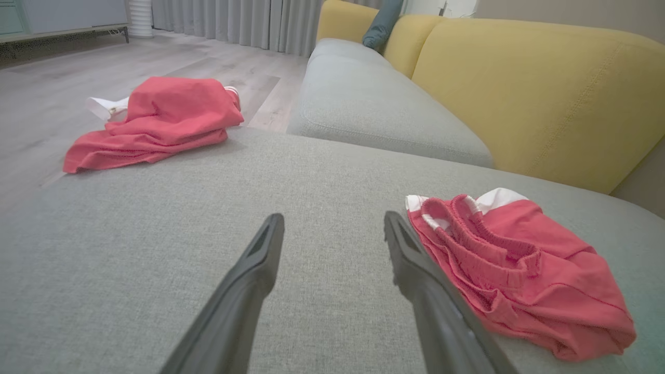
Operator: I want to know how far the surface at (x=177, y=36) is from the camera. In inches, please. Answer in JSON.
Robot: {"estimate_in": 118.1}
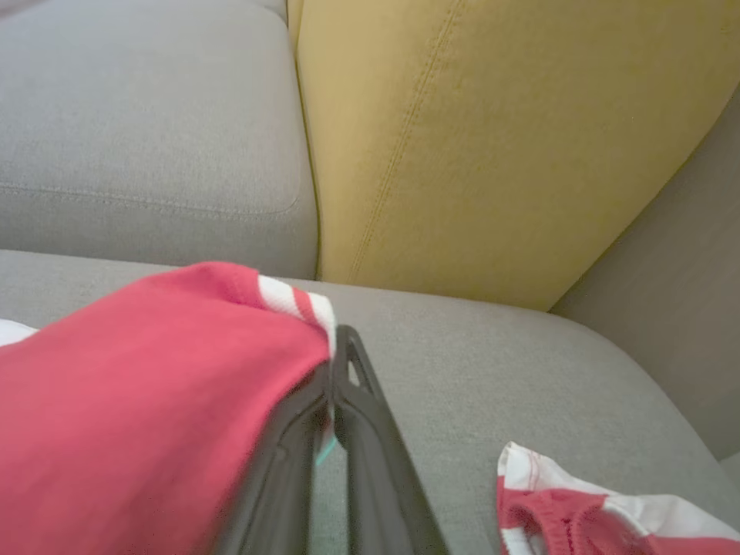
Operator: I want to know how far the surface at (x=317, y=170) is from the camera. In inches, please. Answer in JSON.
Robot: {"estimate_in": 21.9}
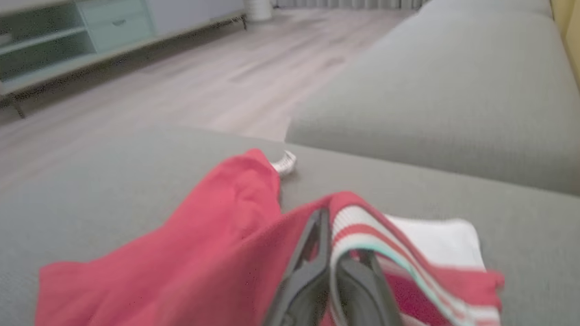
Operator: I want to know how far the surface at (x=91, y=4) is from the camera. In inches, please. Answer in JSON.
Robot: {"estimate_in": 84.4}
